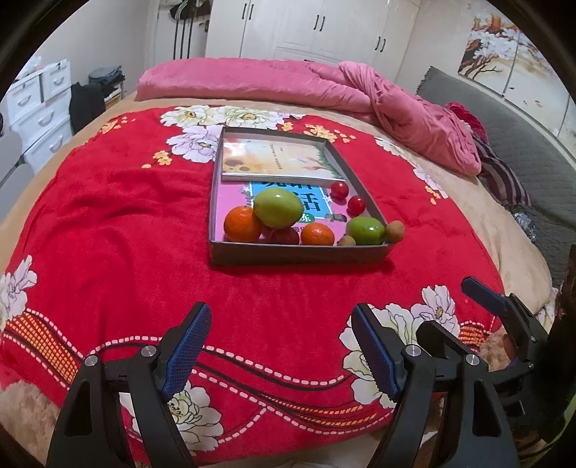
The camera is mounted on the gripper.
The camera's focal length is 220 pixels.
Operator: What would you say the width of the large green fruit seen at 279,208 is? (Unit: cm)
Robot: About 4.3 centimetres
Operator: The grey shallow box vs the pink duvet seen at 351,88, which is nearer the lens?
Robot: The grey shallow box
